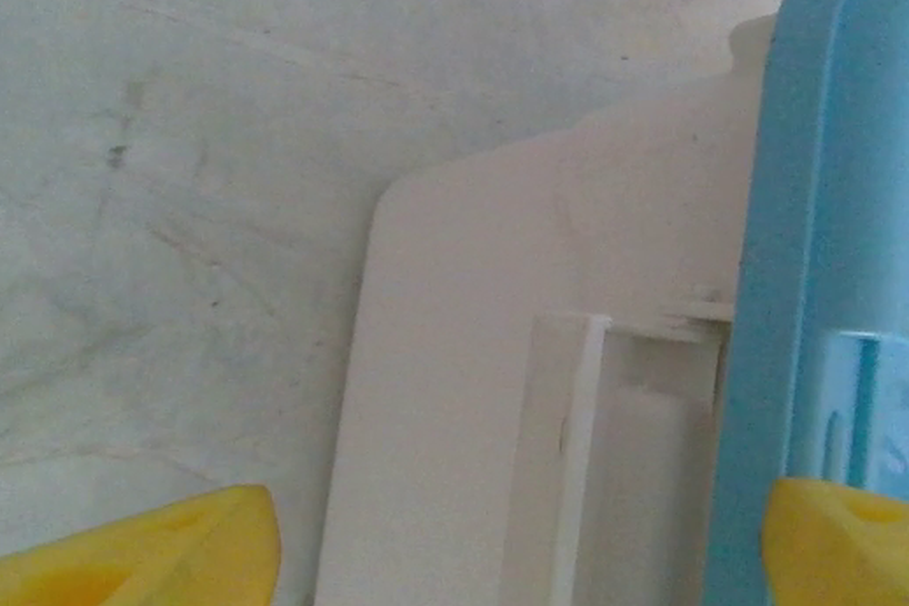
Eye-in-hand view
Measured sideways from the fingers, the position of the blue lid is five centimetres right.
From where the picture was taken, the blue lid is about nine centimetres away.
